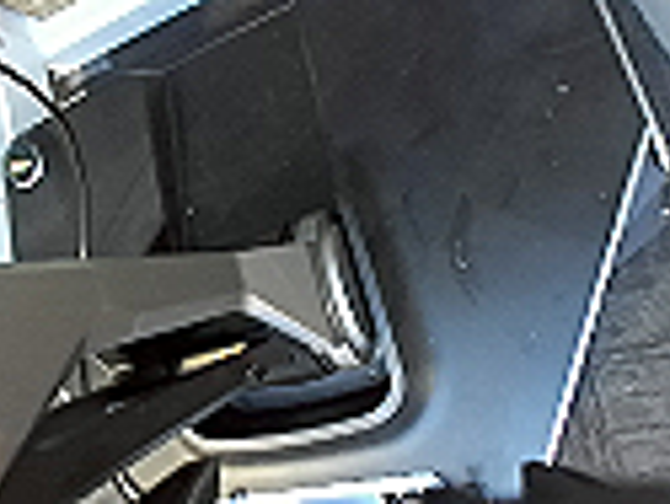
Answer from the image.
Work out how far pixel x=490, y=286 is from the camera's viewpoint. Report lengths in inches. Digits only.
15.2
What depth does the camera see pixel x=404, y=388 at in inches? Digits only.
14.8
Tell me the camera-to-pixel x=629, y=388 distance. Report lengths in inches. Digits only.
25.3
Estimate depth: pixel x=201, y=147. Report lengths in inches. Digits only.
20.4
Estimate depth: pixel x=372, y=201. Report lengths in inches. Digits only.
16.6
